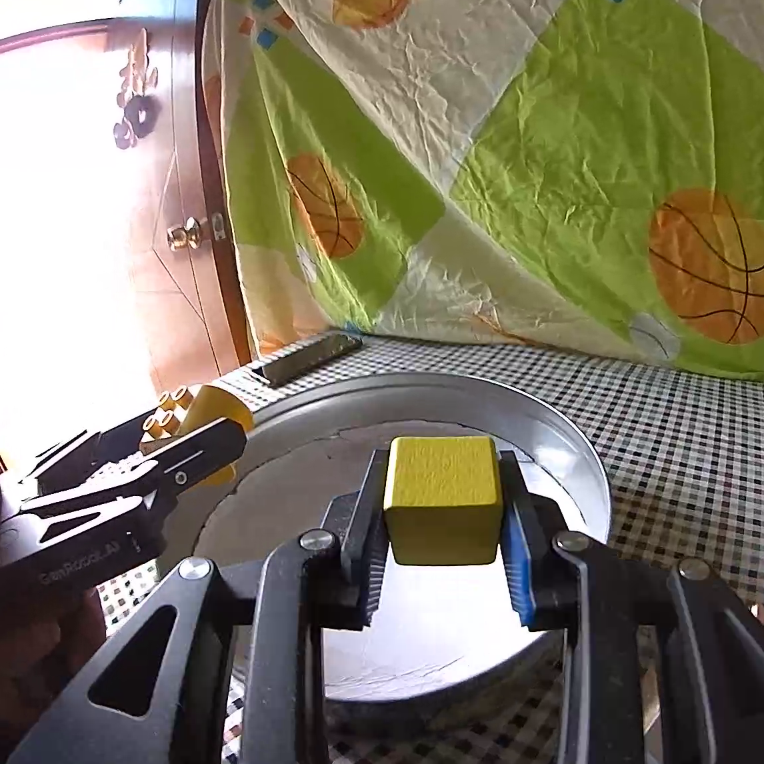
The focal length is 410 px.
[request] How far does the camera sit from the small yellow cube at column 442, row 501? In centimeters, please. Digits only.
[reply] 9.0
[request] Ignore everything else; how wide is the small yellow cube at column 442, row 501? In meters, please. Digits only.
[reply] 0.028
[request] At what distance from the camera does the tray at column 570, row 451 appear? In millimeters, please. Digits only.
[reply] 255
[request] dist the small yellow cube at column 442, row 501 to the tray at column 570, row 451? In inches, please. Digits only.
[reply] 7.4
